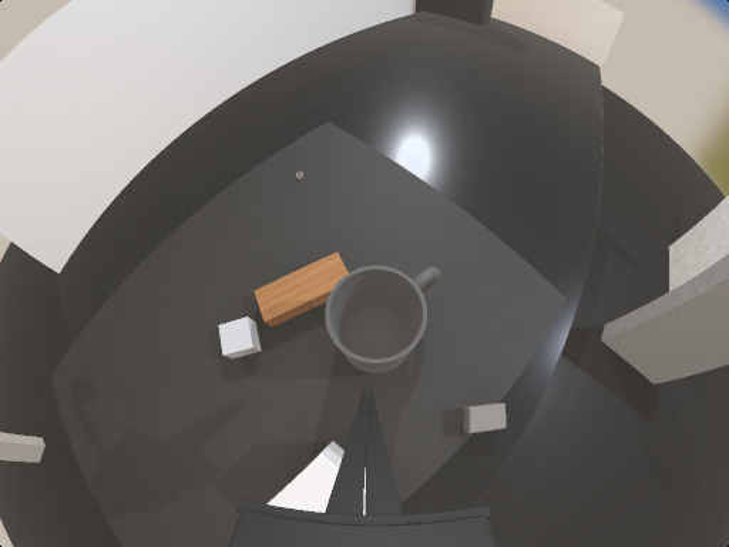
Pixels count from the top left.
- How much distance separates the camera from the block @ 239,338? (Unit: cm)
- That's 25.8 centimeters.
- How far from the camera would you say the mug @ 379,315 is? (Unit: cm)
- Estimated at 28.2 centimeters.
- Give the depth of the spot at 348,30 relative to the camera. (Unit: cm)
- About 68.4 centimeters.
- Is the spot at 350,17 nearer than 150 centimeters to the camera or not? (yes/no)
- yes
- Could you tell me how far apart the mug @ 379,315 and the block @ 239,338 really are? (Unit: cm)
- Just about 14.3 centimeters.
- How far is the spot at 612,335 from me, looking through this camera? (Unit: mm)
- Estimated at 909 millimeters.
